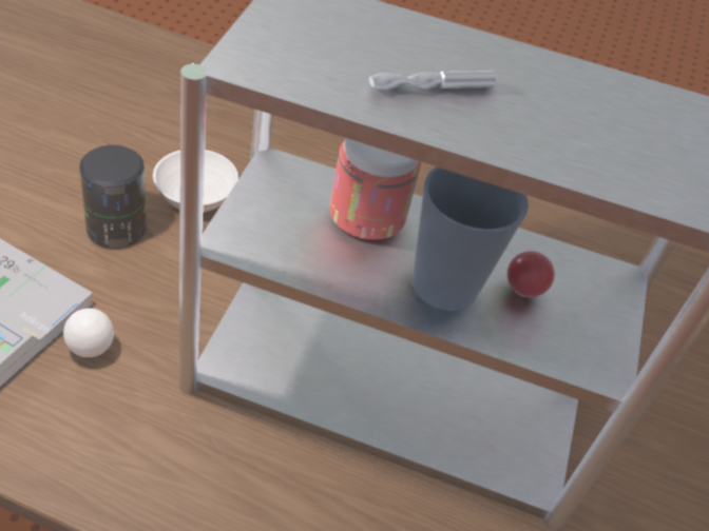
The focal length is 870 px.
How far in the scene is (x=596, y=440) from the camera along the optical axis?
0.79 m

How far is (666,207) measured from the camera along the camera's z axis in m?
0.62

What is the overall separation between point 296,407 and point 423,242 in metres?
0.28

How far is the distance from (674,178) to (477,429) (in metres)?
0.40

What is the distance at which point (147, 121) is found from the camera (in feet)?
4.07

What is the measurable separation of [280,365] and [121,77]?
0.58m

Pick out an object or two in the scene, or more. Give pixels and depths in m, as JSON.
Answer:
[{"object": "can", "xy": [113, 196], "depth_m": 0.999}, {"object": "ball", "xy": [89, 333], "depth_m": 0.916}, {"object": "cup", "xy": [457, 247], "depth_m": 0.720}]

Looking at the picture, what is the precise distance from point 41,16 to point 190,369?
0.77 m

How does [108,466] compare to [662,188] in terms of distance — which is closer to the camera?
[662,188]

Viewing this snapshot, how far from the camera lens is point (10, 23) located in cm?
135.5

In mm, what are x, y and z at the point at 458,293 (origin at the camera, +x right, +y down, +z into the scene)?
(91, 24, 769)

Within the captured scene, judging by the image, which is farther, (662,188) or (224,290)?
(224,290)

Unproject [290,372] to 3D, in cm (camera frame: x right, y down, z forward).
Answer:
(-7.0, 11.8, 95.9)

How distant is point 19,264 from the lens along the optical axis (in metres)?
1.00

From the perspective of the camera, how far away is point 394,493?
89.7 cm

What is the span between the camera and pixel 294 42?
0.70 m

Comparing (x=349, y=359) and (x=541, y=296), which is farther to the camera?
(x=349, y=359)

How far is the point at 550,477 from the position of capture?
0.92 meters
